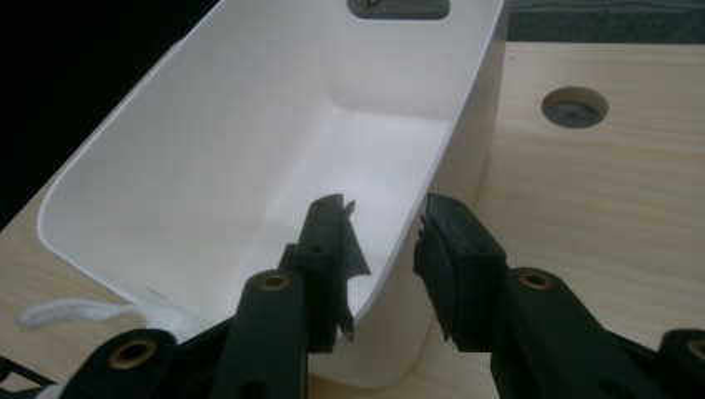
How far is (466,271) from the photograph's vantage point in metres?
0.07

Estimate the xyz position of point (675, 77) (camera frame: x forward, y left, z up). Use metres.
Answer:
(0.293, -0.264, 0.100)

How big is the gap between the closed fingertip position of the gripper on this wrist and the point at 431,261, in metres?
0.03

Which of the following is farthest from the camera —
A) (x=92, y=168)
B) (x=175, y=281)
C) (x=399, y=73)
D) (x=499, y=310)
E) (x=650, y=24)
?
(x=650, y=24)

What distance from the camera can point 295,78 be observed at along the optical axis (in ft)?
1.06

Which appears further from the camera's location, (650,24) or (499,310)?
(650,24)

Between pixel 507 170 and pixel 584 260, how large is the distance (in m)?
0.09

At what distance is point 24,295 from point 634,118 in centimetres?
55.8

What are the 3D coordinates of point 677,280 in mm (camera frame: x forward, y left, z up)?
(217, -197, -49)

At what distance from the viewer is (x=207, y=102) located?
260 mm

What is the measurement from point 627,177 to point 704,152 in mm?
54

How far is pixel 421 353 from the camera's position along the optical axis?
230 millimetres

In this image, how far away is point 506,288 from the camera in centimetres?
6.8

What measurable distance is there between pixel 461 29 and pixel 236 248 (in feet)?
0.79

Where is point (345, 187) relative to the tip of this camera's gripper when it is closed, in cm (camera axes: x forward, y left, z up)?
(19.9, 1.5, 1.7)

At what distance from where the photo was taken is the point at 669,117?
276 millimetres

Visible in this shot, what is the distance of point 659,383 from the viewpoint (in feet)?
0.18

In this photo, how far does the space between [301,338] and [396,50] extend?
286 mm

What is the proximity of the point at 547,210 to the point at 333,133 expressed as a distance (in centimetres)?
19.5

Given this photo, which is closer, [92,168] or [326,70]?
[92,168]

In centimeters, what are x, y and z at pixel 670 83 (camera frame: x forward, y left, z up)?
(29.1, -25.8, 9.3)

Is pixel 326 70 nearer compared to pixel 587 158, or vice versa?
pixel 587 158

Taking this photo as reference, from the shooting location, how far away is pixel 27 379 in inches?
11.49

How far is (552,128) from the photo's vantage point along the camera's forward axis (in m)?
0.30

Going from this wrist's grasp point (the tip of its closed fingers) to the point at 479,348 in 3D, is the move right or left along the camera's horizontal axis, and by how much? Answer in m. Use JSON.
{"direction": "right", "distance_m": 0.018}

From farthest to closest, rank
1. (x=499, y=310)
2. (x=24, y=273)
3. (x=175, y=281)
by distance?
(x=24, y=273), (x=175, y=281), (x=499, y=310)

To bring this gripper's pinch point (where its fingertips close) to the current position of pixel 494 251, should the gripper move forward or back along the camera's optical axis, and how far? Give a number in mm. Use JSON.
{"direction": "back", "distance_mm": 41}
